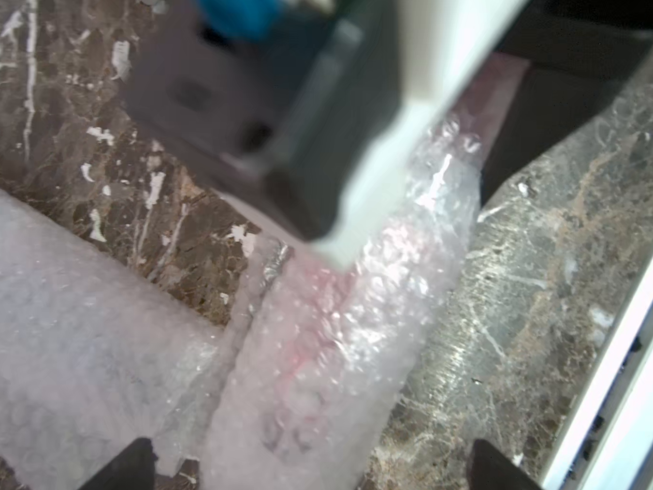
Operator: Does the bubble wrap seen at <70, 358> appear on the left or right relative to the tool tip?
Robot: Left.
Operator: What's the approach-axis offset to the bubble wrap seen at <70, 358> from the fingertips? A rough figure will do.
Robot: 63 mm.
